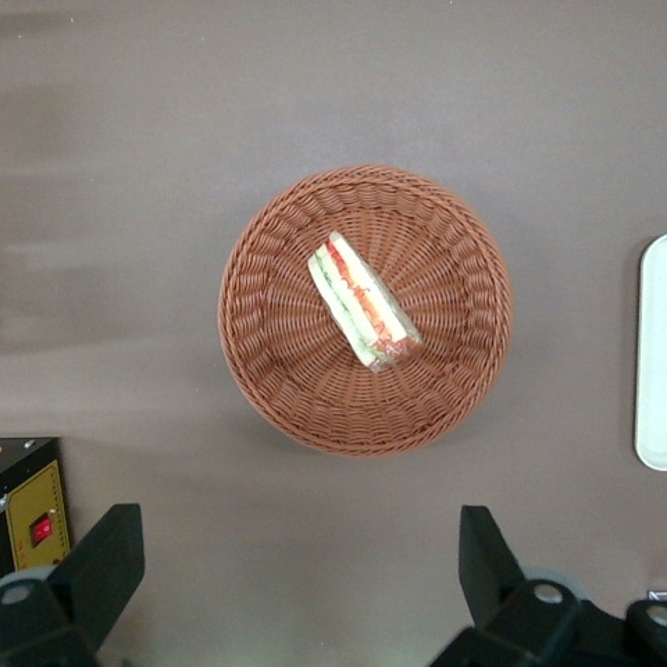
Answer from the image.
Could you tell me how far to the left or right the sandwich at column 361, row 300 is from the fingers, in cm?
Right: 2.9 centimetres

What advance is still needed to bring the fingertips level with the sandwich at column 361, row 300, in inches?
13.0 inches

